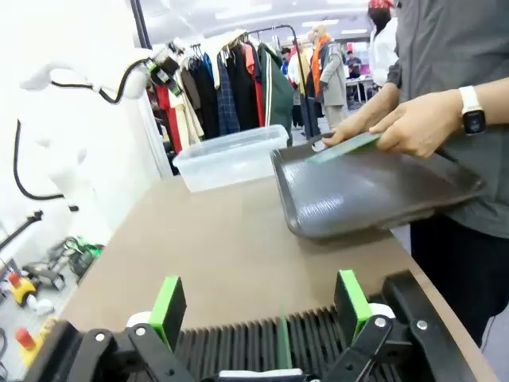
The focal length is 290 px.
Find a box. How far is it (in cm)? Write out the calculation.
Position in the image: (234, 158)
Edge pixels: (179, 170), (283, 147)
Span in the image = √((283 - 179)² + (170 - 147)²) = 107 px
Real span ≈ 28.9 cm
Depth = focal length · real span / span in the image = 290 · 28.9 / 107 = 78.3 cm
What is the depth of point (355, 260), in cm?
39.0
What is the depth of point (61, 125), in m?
0.809
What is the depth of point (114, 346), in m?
0.088
